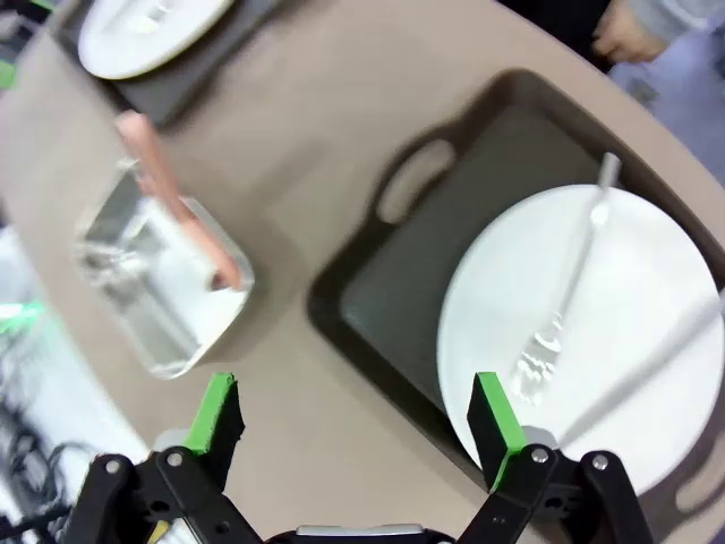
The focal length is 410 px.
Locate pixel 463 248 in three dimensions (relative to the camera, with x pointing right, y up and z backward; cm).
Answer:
(8.1, 2.5, -32.6)

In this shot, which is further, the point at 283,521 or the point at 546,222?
the point at 283,521

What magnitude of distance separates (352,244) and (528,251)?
5.64 inches

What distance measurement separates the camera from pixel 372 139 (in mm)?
348

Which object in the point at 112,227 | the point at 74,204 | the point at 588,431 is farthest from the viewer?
the point at 74,204

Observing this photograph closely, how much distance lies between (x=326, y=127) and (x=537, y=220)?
201 millimetres

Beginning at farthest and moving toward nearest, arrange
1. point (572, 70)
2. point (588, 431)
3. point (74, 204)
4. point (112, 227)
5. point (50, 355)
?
point (50, 355) → point (74, 204) → point (112, 227) → point (572, 70) → point (588, 431)

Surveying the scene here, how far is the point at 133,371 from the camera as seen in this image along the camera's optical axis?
373mm

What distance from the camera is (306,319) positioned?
1.128ft

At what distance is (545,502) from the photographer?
3.37 inches

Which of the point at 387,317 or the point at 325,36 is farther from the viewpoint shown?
the point at 325,36

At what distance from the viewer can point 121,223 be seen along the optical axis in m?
0.366

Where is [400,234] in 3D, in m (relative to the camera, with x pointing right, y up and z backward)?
(0.030, 0.038, -0.336)

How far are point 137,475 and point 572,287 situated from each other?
32.0 cm

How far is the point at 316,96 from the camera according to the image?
1.181 ft

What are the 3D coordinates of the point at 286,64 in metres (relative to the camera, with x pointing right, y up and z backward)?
(-0.079, 0.217, -0.369)

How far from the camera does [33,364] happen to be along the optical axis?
58.1 centimetres

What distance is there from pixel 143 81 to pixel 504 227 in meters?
0.429

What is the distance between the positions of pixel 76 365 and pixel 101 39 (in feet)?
1.673

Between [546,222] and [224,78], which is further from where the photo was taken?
[224,78]

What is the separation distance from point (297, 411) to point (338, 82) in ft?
0.995

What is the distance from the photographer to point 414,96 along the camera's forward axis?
0.345 meters

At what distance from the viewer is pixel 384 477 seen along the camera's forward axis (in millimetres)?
320
